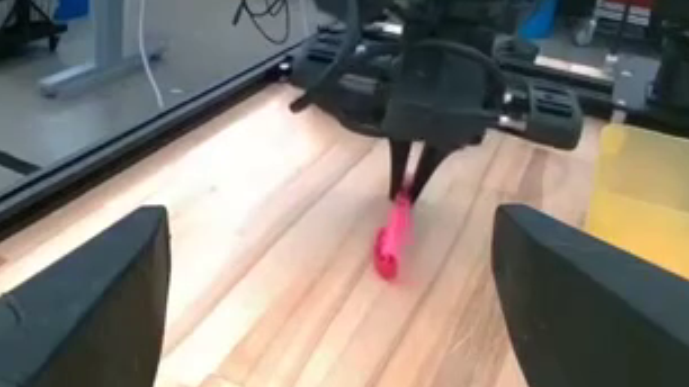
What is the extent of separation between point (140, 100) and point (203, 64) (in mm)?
528

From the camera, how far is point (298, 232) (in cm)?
46.3

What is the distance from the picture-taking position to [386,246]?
451 millimetres

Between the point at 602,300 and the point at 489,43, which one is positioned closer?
the point at 602,300

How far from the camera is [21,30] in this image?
304.3 cm

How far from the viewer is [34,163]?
227.5 cm

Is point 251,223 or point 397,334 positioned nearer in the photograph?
point 397,334

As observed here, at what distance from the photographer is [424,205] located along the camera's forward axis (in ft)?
1.71

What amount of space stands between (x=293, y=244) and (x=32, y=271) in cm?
15.2

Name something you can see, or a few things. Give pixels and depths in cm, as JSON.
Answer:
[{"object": "pink marker", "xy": [399, 228], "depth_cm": 47.2}]

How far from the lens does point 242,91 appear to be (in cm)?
65.6

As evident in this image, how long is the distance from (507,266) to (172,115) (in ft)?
1.61

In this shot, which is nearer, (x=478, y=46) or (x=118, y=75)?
(x=478, y=46)

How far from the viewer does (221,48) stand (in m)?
3.52

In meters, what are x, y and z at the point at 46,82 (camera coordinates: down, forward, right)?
(-0.443, 2.787, -1.195)

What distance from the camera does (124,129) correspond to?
53.2cm

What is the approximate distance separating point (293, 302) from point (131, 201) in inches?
5.44

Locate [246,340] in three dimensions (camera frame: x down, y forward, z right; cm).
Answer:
(7.2, 36.7, -4.9)
